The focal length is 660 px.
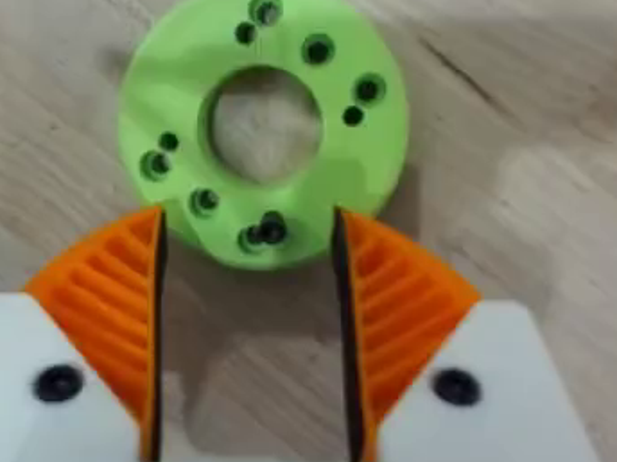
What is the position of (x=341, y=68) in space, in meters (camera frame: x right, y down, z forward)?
(0.010, -0.049, 0.200)

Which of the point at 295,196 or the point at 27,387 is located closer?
the point at 27,387

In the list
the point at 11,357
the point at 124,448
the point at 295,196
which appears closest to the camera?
the point at 124,448

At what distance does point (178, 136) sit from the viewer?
20.3 cm

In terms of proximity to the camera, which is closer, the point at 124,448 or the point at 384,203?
the point at 124,448

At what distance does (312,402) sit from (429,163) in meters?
0.092

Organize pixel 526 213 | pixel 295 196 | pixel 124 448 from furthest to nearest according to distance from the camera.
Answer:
pixel 526 213 > pixel 295 196 > pixel 124 448

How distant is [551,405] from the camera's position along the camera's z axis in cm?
14.5

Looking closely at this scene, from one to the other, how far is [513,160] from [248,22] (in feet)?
0.321

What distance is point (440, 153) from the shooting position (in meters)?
0.223

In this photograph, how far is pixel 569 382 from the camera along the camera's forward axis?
23.2 cm

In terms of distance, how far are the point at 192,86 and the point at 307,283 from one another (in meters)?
0.078

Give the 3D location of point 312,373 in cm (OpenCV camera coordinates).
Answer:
(0.1, 5.0, 23.2)

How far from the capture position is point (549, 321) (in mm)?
230

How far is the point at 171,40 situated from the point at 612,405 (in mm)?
190

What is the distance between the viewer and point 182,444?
0.775 ft

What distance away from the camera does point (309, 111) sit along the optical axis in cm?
21.8

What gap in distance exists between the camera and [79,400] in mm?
137

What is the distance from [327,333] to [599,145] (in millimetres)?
109

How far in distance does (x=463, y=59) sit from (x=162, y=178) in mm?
105

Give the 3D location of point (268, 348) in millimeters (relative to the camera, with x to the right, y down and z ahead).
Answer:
(-14, 41, 232)

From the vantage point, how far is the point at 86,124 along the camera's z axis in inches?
8.76

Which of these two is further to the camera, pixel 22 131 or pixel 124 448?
pixel 22 131
